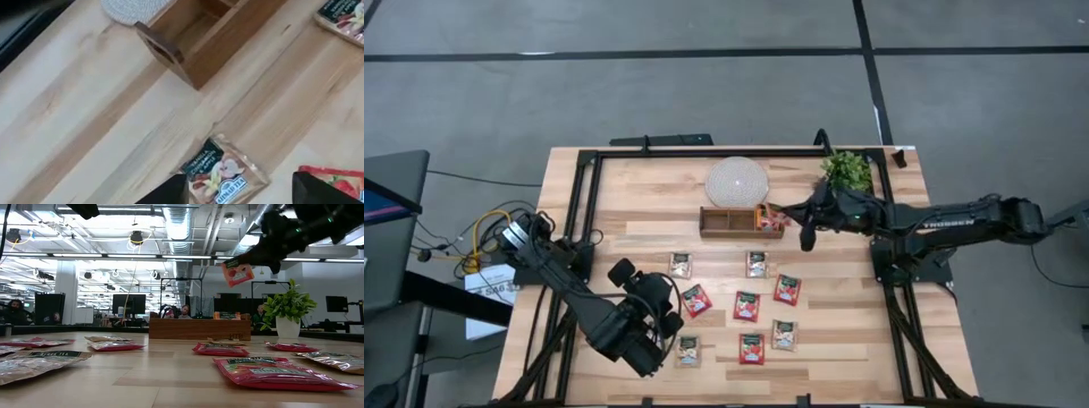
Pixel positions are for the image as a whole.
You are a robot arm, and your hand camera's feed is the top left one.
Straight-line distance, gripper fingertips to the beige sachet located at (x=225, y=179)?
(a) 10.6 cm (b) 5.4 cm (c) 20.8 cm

c

